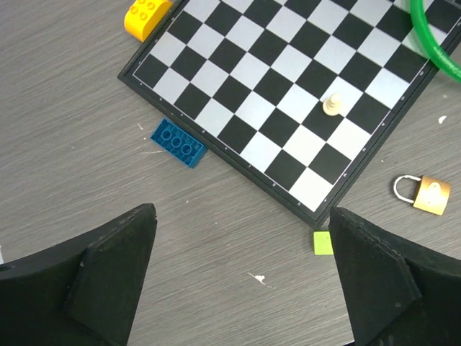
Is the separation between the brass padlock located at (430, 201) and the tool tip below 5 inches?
no

